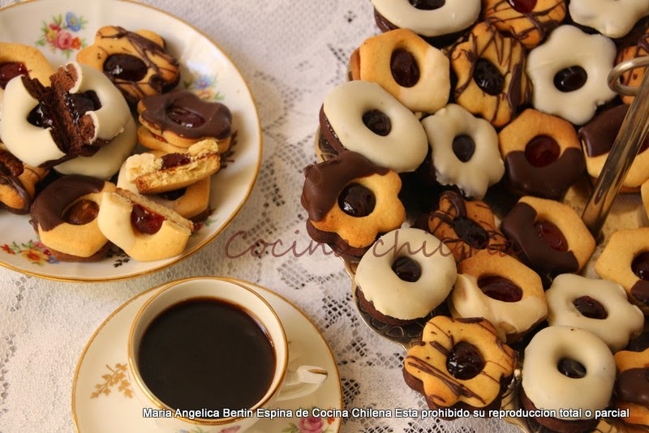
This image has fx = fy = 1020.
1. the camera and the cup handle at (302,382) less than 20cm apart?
no
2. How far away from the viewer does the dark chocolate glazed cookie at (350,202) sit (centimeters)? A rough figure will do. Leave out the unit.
47
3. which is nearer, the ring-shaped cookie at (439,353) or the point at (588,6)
ring-shaped cookie at (439,353)
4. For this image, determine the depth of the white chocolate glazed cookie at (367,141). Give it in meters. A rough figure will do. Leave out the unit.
0.48
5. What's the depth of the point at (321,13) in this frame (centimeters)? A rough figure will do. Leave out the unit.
64
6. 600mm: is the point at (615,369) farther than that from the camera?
no
